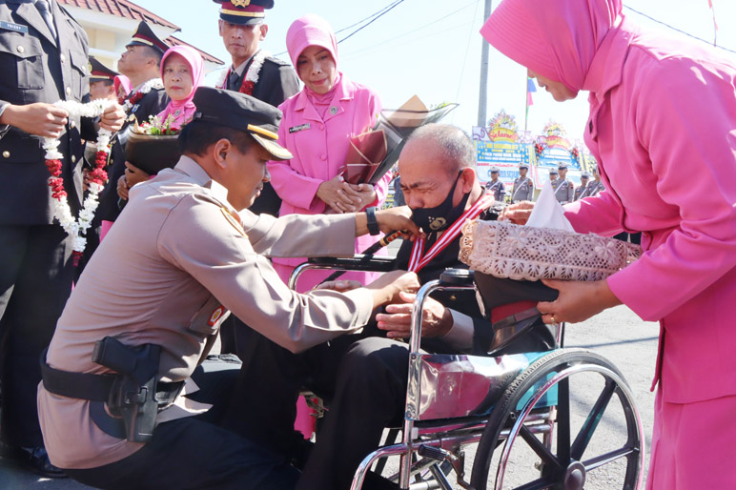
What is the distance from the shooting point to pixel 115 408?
5.92 ft

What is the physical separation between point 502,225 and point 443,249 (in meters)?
1.14

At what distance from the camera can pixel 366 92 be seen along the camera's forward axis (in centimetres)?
365

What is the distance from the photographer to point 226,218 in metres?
1.91

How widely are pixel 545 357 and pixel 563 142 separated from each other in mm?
27477

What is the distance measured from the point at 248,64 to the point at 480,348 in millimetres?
2524

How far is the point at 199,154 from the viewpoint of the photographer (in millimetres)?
2127

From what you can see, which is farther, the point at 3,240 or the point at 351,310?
the point at 3,240

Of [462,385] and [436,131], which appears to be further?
[436,131]

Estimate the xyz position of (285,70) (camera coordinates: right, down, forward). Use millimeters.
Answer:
(-508, -1079, 4023)

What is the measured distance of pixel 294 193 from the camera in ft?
11.5

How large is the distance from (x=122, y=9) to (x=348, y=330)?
1580cm

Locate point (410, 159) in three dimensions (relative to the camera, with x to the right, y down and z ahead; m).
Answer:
(0.18, -0.36, 2.74)

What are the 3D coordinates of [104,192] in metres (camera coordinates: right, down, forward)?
(-1.57, -0.32, 3.89)

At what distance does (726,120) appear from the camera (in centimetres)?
125

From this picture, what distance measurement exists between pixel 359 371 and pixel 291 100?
213 cm

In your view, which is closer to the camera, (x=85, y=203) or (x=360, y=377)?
(x=360, y=377)

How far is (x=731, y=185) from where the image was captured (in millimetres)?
1237

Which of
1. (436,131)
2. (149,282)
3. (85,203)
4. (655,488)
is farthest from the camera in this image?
(85,203)

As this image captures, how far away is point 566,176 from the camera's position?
22.4m

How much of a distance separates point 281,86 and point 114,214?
127cm

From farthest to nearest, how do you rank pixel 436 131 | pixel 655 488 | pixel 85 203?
pixel 85 203, pixel 436 131, pixel 655 488

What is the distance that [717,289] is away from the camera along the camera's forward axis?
1380 mm
